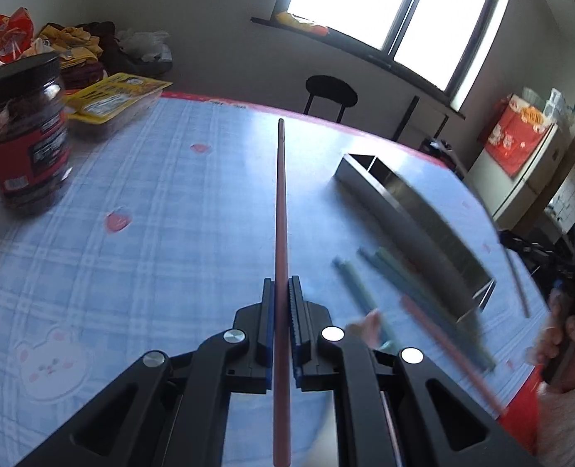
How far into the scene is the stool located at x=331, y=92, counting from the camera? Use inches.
39.9 inches
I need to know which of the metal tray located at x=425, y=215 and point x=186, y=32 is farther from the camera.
Point x=186, y=32
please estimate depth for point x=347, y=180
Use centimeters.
35.8 centimeters
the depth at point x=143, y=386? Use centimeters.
5.1 centimeters
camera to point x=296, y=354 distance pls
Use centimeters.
7.9 centimeters
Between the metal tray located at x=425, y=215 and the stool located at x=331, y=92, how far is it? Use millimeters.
897 millimeters
